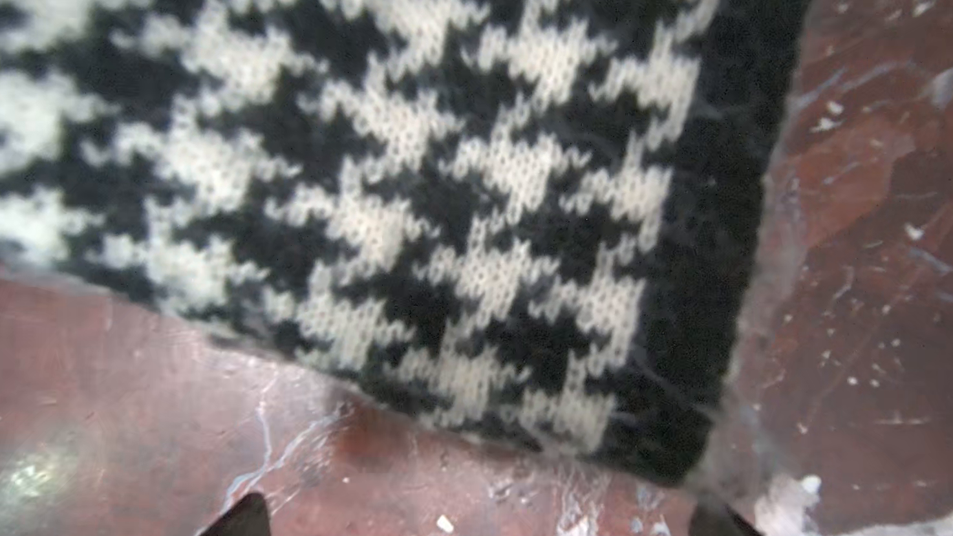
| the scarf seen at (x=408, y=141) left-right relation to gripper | left |
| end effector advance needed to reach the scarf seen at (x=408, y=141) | 0.03 m |
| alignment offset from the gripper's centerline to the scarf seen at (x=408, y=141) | left: 0.02 m; up: 0.07 m |
